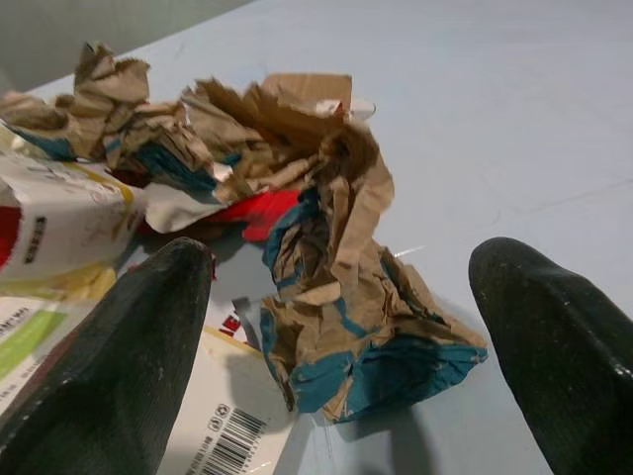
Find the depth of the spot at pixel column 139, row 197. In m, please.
0.180 m.
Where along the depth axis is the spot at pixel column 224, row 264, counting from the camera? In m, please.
0.185 m.
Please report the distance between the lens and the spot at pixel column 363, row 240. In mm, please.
88 mm.
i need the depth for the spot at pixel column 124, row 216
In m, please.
0.171 m.
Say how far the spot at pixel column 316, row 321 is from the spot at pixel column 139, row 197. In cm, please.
11.1 cm.
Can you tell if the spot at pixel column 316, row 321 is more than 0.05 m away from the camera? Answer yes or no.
Yes.
